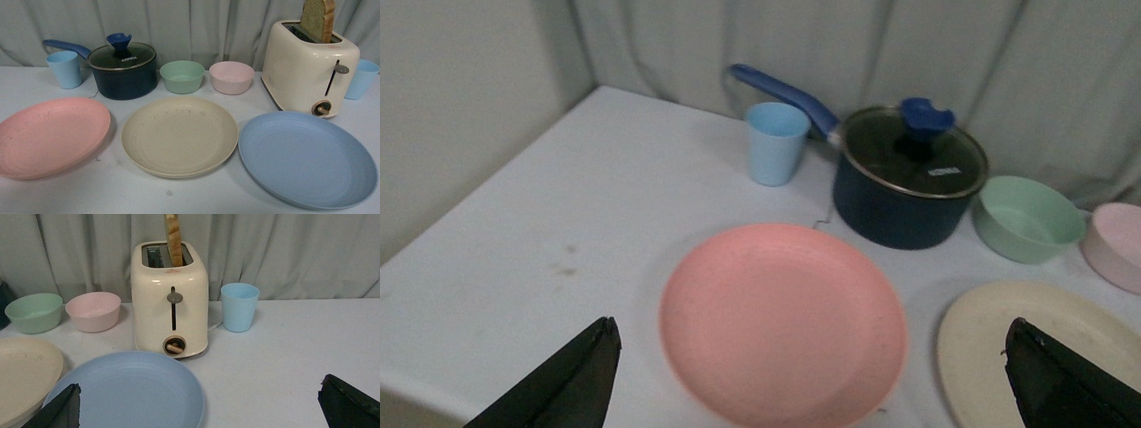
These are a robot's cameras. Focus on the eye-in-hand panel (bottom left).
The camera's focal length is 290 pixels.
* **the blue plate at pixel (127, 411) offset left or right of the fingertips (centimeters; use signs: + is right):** -6.2
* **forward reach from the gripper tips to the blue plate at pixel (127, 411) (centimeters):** 22.5
